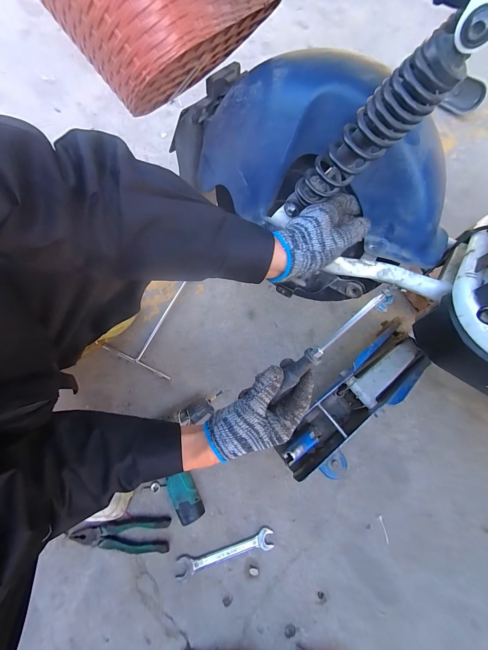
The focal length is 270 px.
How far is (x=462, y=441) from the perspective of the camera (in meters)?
0.558

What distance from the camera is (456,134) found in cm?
86.7

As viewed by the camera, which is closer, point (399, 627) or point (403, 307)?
point (399, 627)

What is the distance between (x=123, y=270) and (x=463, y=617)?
2.494ft

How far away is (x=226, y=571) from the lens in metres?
0.503

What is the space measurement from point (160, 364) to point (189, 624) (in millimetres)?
485

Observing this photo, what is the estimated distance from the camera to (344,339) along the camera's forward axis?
0.665 m

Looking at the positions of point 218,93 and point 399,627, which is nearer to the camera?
point 218,93

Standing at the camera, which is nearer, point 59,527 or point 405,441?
point 59,527

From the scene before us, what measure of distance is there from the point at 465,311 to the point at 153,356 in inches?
23.28

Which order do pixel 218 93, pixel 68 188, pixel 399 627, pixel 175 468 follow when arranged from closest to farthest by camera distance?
1. pixel 68 188
2. pixel 175 468
3. pixel 218 93
4. pixel 399 627

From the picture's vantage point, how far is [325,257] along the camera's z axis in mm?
310

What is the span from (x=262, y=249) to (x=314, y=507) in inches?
20.25

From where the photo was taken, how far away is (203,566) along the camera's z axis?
50.7 centimetres

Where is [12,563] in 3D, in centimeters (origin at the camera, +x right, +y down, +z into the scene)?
(-19.6, 20.2, 22.7)

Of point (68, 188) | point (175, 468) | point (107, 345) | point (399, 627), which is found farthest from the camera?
point (107, 345)

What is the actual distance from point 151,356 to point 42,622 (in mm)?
521

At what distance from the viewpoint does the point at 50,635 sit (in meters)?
0.494

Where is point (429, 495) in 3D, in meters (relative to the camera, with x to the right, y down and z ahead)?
(0.360, 0.330, 0.518)

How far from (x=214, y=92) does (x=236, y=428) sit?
0.456 metres

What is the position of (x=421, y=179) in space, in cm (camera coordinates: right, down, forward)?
(20.4, -16.7, 30.9)

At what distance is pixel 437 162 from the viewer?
0.332 metres

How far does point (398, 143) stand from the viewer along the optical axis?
0.942 feet
